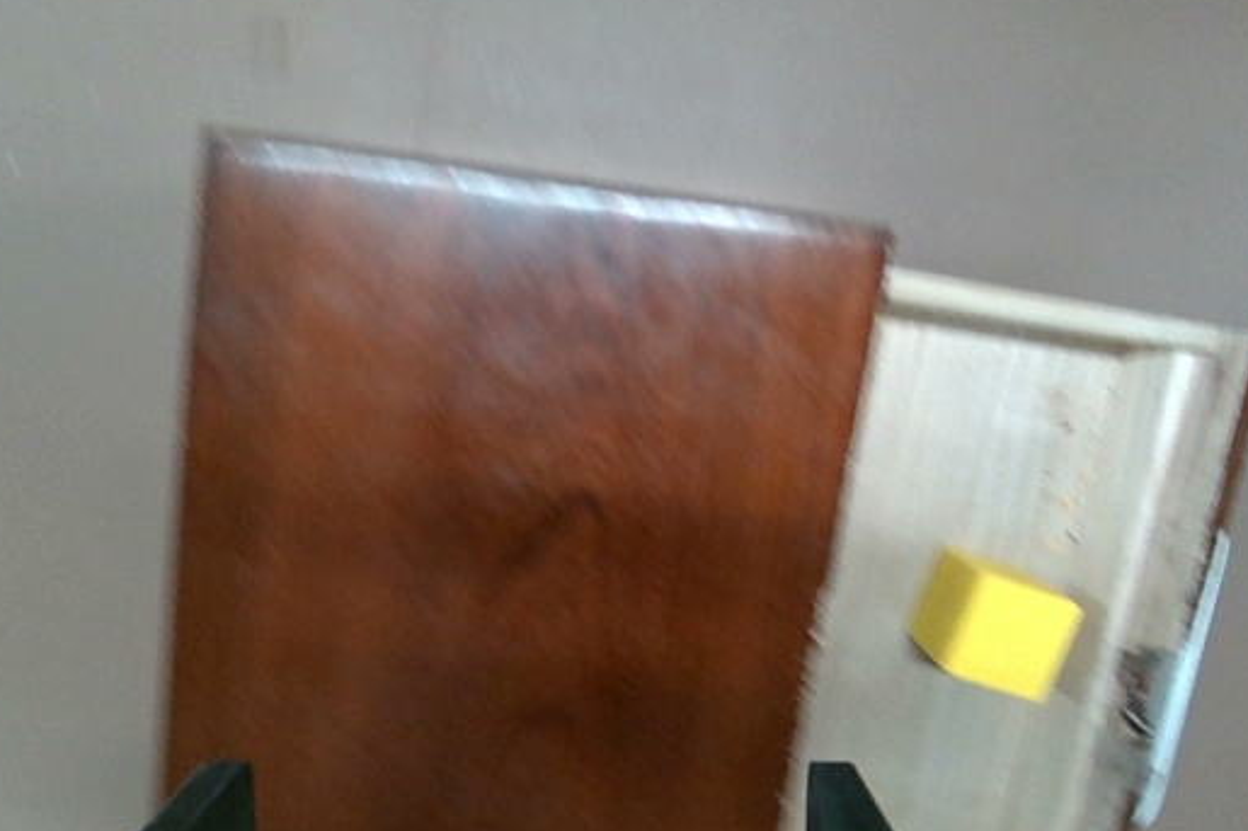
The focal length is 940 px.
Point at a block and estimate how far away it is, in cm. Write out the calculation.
Position in the image: (989, 623)
Edges: (969, 682), (1018, 571)
Span in pixels = √((1018 - 969)² + (682 - 571)²) = 121 px
Actual span ≈ 5.4 cm
Distance = focal length · actual span / span in pixels = 940 · 5.4 / 121 = 42.0 cm
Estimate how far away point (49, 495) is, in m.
0.576
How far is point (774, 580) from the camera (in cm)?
36.5
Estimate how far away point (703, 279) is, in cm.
34.8
